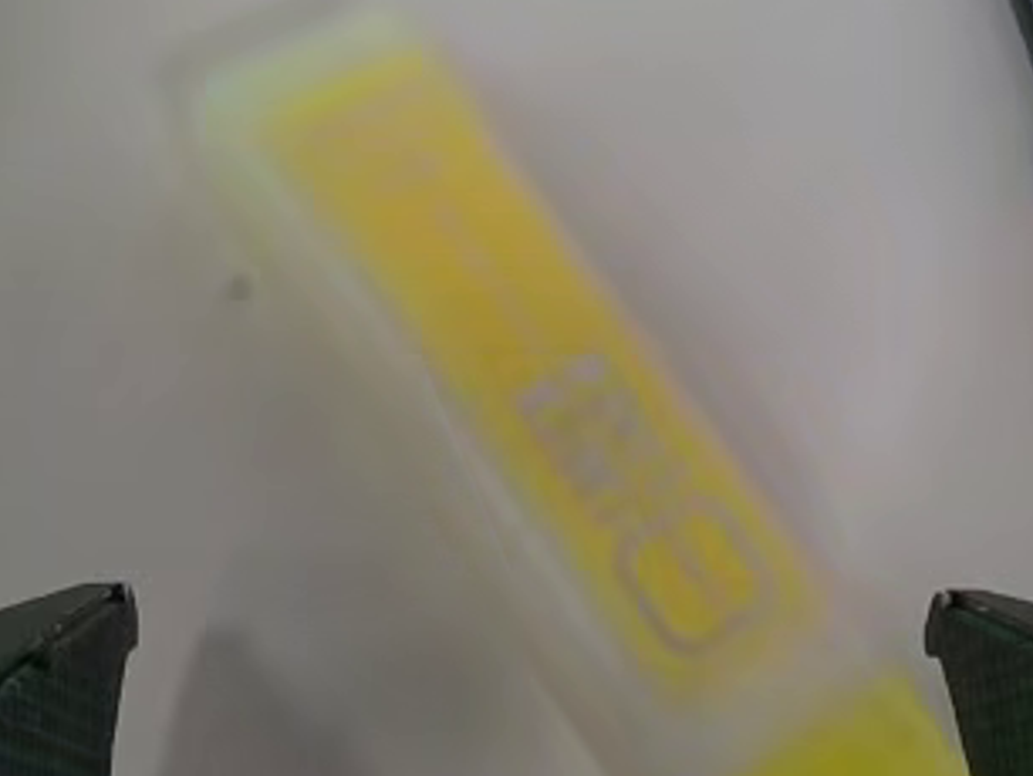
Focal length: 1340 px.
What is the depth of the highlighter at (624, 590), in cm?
11.6
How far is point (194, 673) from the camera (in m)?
0.114
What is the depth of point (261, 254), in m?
0.122
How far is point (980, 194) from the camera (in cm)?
14.4
